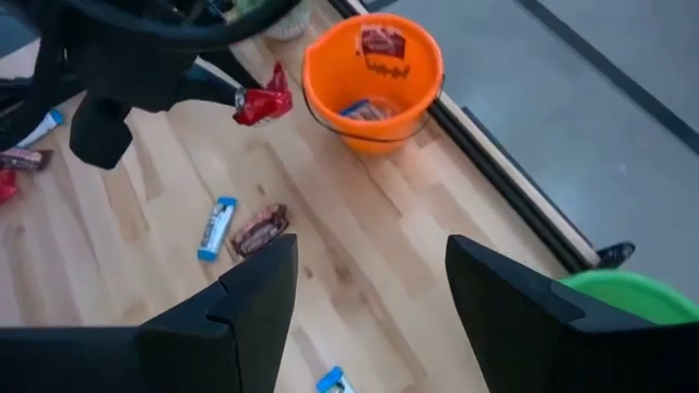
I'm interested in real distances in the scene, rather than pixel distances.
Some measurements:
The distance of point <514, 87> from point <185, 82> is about 1.544 metres.
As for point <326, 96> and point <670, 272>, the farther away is point <670, 272>.
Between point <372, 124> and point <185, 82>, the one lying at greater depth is point <372, 124>.
